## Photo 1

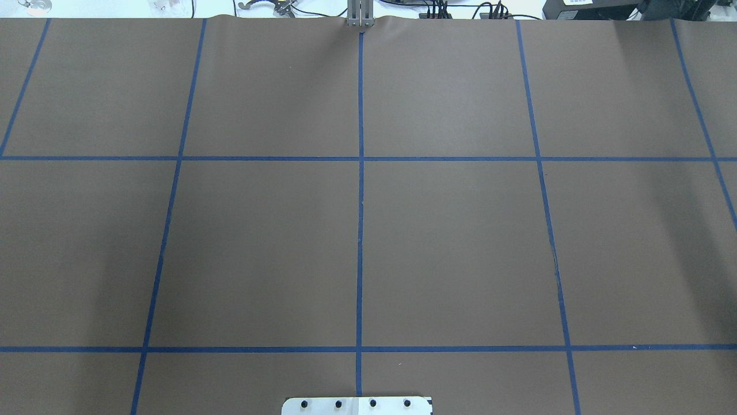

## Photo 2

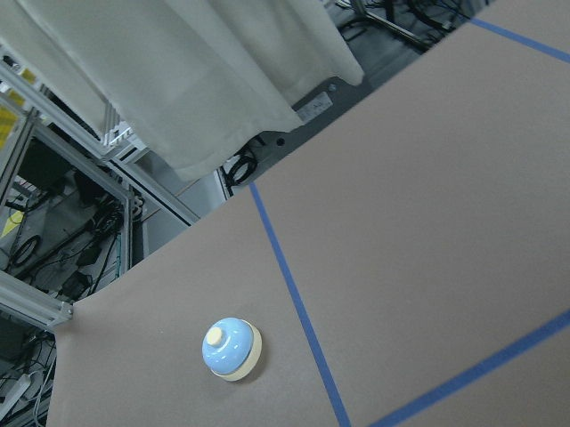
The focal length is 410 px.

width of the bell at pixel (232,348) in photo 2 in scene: 6 centimetres.
